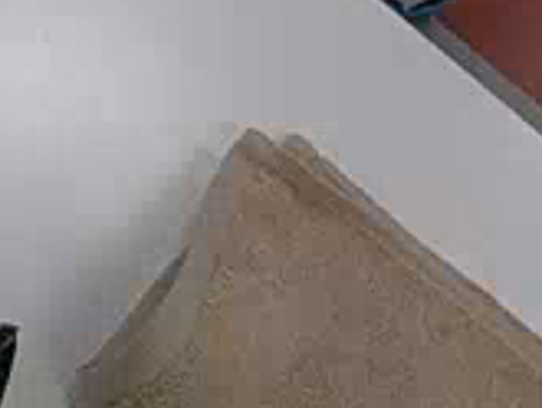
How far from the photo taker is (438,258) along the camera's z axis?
0.329 m

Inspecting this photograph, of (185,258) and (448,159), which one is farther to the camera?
(448,159)

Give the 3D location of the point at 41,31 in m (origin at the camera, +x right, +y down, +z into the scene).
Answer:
(-0.101, -0.076, 0.311)

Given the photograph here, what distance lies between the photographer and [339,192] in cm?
31.8

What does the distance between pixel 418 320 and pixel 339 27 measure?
0.192 m

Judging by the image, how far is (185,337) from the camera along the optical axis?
249 millimetres

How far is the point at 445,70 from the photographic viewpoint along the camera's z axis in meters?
0.443

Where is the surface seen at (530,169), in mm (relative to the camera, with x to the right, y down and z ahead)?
(159, -21, 430)

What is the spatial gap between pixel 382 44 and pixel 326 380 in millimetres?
233

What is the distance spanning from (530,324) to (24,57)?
27.0cm

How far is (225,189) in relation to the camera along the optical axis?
29.1 cm

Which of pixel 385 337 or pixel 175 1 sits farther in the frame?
pixel 175 1

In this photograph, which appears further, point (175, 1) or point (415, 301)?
point (175, 1)

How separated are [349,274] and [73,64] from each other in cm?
14.9

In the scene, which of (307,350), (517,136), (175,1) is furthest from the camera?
(517,136)

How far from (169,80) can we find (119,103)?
0.031 metres

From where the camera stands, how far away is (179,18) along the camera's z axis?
35.5 cm

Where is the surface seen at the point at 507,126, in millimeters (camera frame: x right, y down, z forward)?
(150, -49, 444)

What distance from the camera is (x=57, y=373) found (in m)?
0.240

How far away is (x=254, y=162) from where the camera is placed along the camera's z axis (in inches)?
12.00

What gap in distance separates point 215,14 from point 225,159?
10.5 centimetres

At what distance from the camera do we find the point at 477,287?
334 millimetres

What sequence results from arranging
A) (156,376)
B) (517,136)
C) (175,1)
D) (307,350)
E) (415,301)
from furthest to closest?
(517,136) → (175,1) → (415,301) → (307,350) → (156,376)
